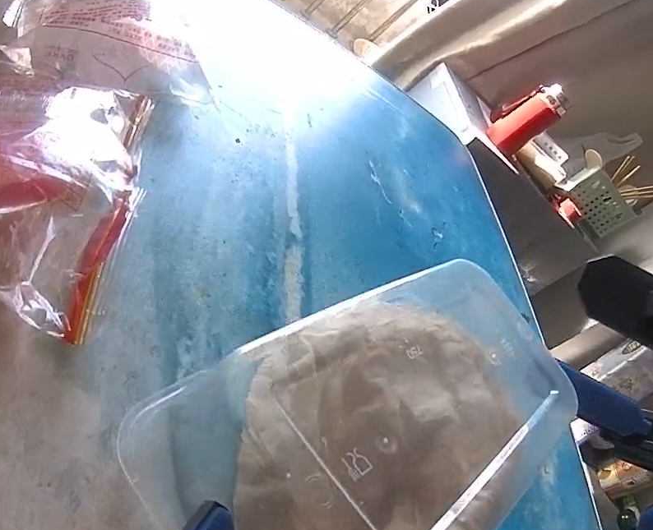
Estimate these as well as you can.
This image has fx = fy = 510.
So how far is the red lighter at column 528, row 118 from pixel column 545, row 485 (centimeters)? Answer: Looks like 84.9 centimeters.
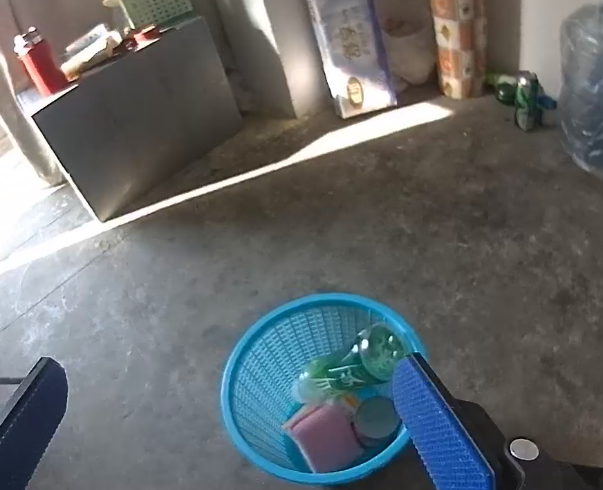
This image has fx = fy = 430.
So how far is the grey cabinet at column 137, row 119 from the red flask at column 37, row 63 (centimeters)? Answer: Looks like 31.8 centimeters.
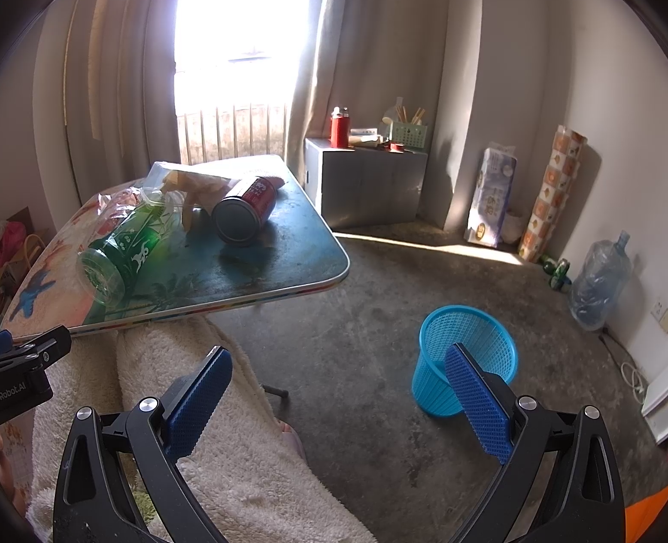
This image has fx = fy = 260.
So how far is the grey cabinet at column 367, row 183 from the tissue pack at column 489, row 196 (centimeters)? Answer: Looks like 62.3 centimeters.
